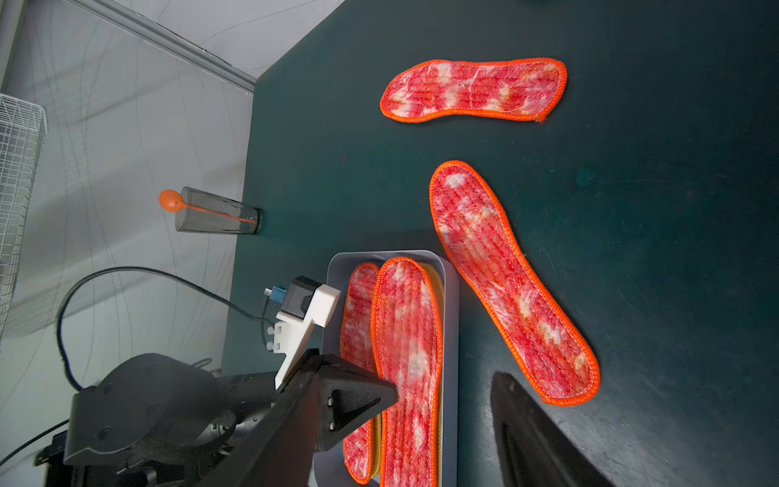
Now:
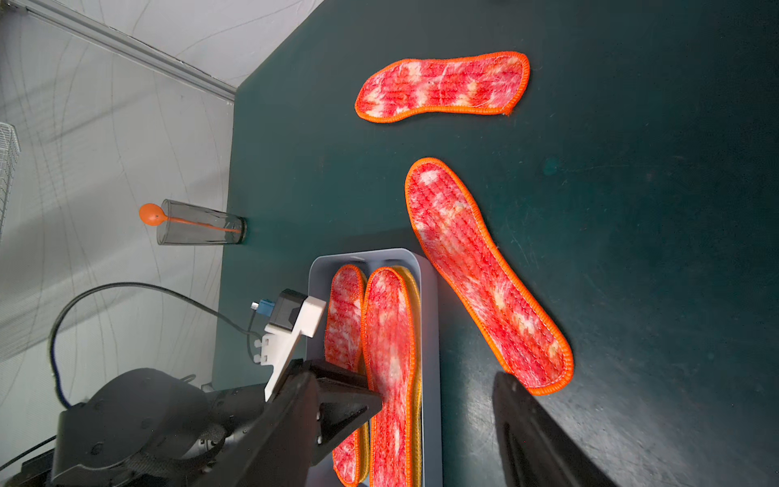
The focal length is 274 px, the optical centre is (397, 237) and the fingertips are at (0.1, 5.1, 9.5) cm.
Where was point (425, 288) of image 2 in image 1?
[448, 288]
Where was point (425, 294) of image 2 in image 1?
[447, 293]
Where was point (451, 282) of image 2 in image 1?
[475, 287]
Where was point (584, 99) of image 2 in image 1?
[623, 111]
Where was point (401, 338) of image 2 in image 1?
[426, 332]
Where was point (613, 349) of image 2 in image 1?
[643, 365]
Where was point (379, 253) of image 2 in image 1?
[401, 252]
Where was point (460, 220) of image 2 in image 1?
[486, 226]
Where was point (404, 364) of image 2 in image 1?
[431, 357]
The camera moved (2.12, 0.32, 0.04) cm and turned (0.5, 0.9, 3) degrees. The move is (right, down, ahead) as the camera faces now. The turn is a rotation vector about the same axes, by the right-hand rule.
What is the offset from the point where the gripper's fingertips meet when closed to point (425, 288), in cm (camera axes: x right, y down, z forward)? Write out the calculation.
Same point in image 1: (448, 288)
Lens distortion: small
Without the rotation = (448, 288) rotated by (-0.5, -0.9, -3) degrees = (446, 288)
Disparity in x = 446 - 425 = 21 px
Pixels from centre = 446 - 397 = 49 px
Depth = (focal length × move right - pixels from centre × move ahead) / disparity = (274 × 2.12 - 49 × 0.04) / 21 = (580.88 - 1.96) / 21 = 578.92 / 21 = 27.6 cm
Right of the camera ≈ 2.8 cm
Down from the camera ≈ 4.8 cm
From the fingertips = (right, down, depth) - fingertips = (2.8, 4.8, 27.6) - (0.1, 5.1, 9.5) = (2.7, -0.3, 18.1) cm
Between the fingers? no
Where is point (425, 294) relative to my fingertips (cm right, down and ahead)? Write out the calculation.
Same point in image 1: (447, 293)
Lens distortion: small
Without the rotation = (447, 293) rotated by (-0.5, -0.9, -3) degrees = (446, 293)
Disparity in x = 446 - 425 = 21 px
Pixels from centre = 446 - 397 = 49 px
Depth = (focal length × move right - pixels from centre × move ahead) / disparity = (274 × 2.12 - 49 × 0.04) / 21 = (580.88 - 1.96) / 21 = 578.92 / 21 = 27.6 cm
Right of the camera ≈ 2.8 cm
Down from the camera ≈ 5.4 cm
From the fingertips = (right, down, depth) - fingertips = (2.8, 5.4, 27.6) - (0.1, 5.1, 9.5) = (2.7, 0.3, 18.1) cm
Between the fingers? no
